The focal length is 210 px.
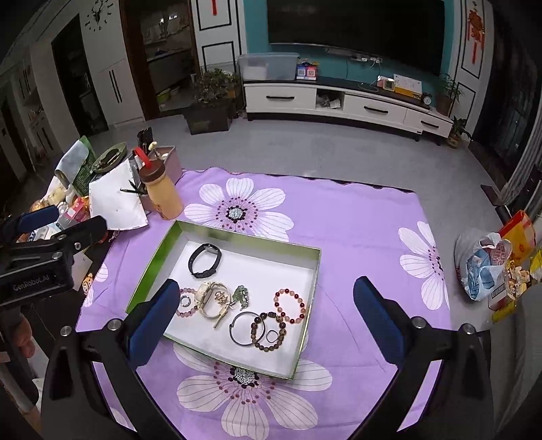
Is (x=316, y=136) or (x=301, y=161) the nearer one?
(x=301, y=161)

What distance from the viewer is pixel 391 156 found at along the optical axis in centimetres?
139.1

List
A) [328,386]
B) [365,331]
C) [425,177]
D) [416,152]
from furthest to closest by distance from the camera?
[416,152] → [425,177] → [365,331] → [328,386]

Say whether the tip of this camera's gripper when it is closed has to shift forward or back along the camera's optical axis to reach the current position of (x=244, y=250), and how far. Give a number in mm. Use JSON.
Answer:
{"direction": "forward", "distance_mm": 251}

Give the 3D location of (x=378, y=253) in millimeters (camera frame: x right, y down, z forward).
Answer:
(230, 69, 389)

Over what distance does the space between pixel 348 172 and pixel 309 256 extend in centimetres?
109.0

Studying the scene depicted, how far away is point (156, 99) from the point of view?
2.12 metres

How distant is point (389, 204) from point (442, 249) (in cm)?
80.7

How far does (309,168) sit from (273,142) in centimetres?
40.0

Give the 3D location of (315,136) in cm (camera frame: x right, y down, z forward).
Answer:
(37.4, -66.9, 154.2)

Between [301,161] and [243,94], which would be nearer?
[301,161]

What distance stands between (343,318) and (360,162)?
128.2 centimetres

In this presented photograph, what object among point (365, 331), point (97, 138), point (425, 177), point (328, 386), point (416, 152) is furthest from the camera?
point (97, 138)

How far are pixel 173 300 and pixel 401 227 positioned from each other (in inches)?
19.51

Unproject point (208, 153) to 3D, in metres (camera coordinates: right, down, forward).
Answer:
(-0.446, -0.504, 1.463)

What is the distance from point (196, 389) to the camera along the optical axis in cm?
24.1

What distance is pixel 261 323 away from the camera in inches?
12.50

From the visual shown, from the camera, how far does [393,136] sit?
1590 millimetres

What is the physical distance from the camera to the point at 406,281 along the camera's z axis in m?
0.34

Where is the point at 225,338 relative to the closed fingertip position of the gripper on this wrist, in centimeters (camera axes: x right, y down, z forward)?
(-7.2, 16.0, 17.2)

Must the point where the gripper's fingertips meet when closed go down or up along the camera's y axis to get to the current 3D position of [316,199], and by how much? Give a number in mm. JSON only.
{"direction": "up", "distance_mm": 86}

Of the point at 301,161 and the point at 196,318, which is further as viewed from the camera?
the point at 301,161

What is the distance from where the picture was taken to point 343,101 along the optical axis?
145.4 centimetres

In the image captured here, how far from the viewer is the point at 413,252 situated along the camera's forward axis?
38.1cm

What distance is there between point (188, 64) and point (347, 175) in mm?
3468

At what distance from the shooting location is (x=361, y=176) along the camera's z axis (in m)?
1.24

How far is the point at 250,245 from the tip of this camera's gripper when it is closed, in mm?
238
